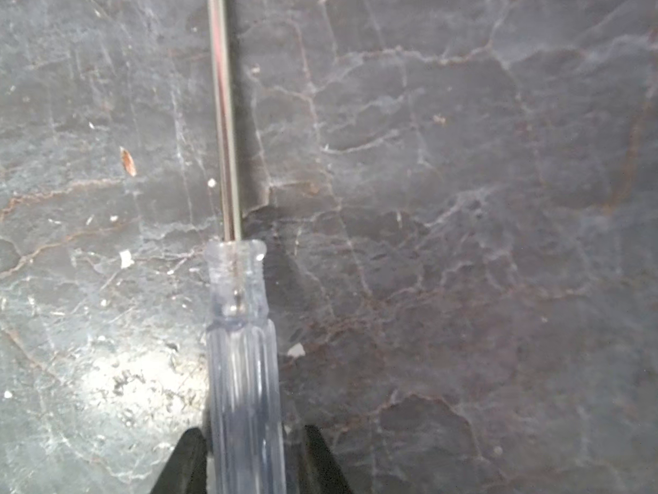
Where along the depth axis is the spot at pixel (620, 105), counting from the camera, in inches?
I'd say 3.7 inches.
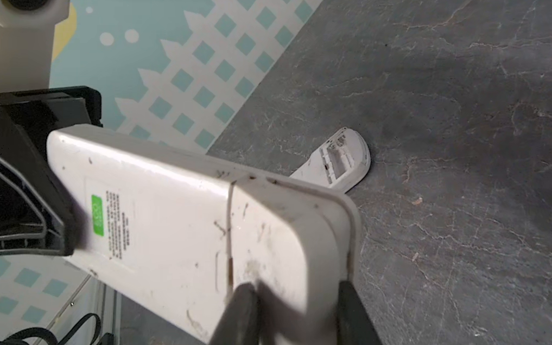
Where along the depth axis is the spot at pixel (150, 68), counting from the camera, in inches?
I'd say 24.5 inches.
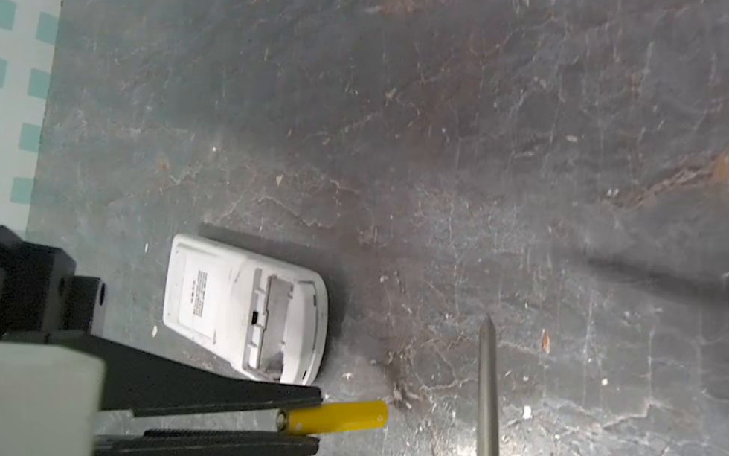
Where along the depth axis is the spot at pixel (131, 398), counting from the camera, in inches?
I'd say 6.3 inches.
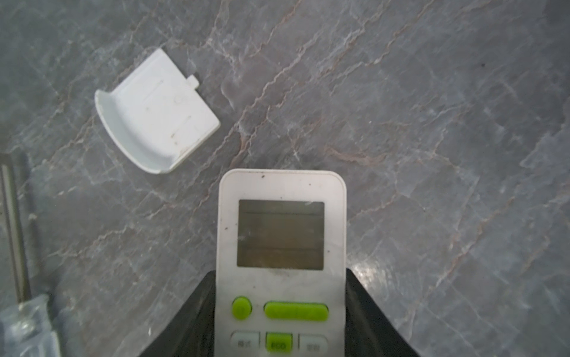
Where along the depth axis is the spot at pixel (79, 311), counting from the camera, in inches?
I'd say 4.1 inches.
